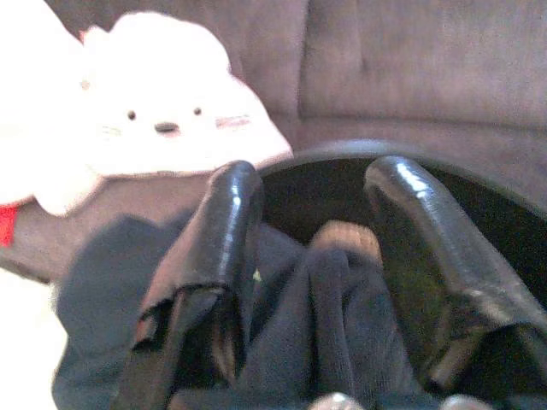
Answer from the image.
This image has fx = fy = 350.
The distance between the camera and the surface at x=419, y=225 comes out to 6.7 cm.
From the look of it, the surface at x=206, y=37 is 72.9 cm from the camera.
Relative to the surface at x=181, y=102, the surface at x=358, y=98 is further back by 22.4 cm.
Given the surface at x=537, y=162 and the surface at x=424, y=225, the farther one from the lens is the surface at x=537, y=162.
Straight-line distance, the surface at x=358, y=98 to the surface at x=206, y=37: 37.9 cm.
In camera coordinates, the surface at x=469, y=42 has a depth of 72.4 cm.
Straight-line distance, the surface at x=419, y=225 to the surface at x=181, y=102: 60.9 cm.
